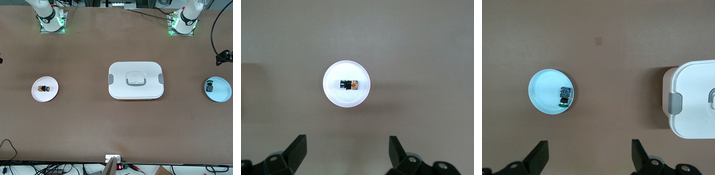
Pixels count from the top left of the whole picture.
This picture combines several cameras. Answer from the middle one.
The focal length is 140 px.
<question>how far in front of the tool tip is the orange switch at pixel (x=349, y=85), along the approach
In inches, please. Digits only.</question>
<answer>14.9</answer>
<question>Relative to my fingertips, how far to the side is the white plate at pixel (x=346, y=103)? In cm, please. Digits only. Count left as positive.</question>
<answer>3.3</answer>
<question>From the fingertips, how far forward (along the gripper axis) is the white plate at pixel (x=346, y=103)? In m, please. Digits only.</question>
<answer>0.407</answer>
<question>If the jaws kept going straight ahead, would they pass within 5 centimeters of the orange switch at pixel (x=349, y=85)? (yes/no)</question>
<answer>yes</answer>
